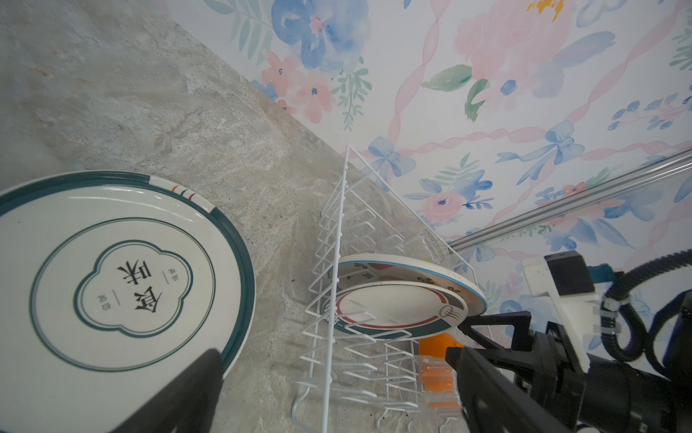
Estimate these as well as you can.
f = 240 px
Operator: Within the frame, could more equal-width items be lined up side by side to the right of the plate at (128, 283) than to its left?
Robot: yes
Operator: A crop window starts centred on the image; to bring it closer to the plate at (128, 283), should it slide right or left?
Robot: left
